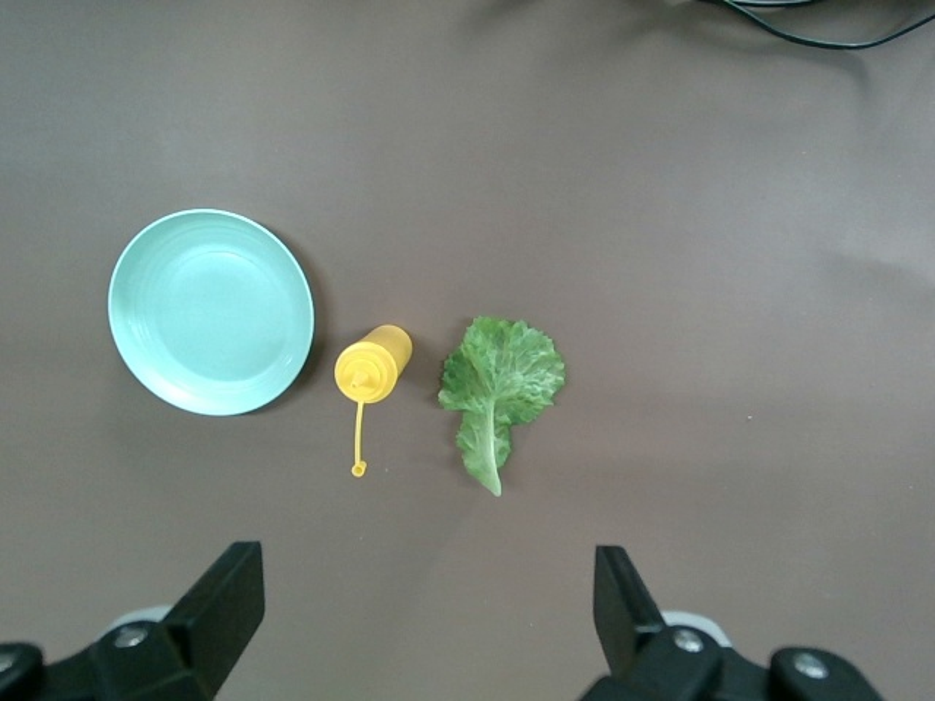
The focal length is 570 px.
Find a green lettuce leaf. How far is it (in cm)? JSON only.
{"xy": [504, 373], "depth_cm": 55.6}
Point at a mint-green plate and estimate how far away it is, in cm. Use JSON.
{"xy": [209, 303], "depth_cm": 56.2}
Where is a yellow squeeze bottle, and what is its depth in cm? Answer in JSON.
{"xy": [368, 368], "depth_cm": 42.3}
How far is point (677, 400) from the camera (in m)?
0.579
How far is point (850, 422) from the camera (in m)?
0.581
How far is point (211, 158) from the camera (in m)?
0.542
